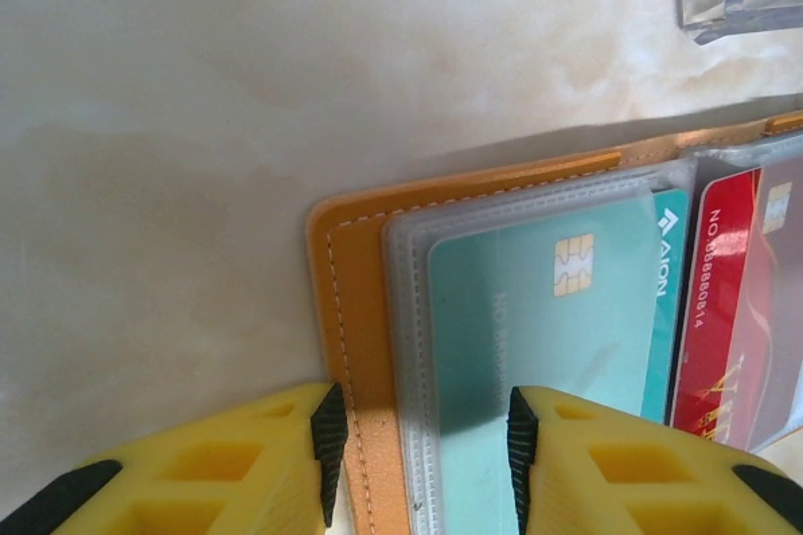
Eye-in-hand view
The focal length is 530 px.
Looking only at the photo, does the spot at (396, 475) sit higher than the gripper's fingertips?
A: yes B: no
B
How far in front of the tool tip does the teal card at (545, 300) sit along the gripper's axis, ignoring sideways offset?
0.9cm
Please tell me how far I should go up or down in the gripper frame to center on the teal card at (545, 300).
1.7cm up
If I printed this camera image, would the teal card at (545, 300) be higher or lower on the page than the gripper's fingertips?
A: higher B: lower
A
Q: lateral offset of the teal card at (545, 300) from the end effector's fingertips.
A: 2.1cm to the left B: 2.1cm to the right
B
